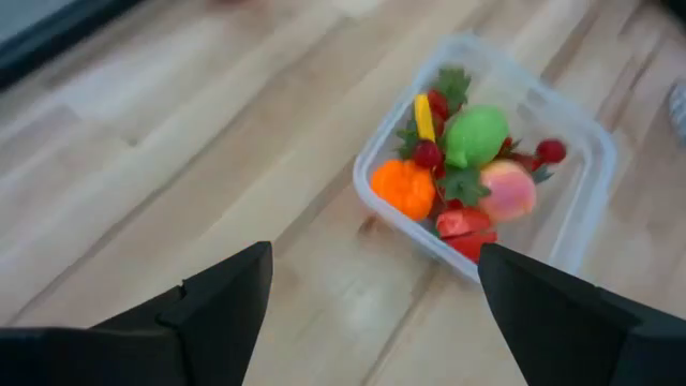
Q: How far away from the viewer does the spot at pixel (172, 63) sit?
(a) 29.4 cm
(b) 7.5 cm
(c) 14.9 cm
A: (a) 29.4 cm
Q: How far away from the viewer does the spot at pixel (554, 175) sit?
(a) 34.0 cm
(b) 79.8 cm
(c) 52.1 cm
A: (a) 34.0 cm
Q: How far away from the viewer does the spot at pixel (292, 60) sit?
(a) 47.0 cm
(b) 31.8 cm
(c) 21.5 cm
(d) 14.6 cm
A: (b) 31.8 cm
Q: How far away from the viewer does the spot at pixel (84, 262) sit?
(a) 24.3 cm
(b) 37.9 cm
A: (a) 24.3 cm
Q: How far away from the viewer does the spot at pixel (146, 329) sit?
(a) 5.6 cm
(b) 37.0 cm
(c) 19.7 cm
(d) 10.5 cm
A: (a) 5.6 cm
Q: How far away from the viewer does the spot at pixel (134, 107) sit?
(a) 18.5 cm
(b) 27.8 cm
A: (b) 27.8 cm
